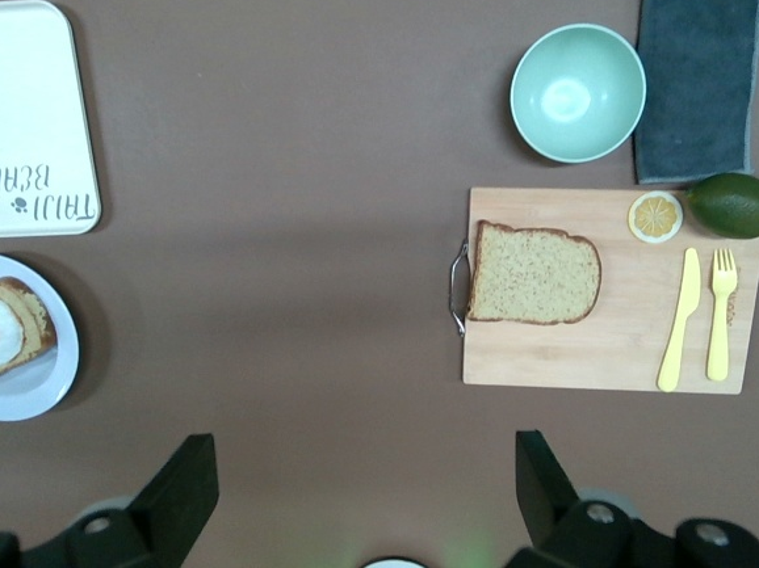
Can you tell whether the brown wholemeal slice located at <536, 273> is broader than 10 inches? no
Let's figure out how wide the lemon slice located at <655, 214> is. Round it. My estimate is 6 centimeters.
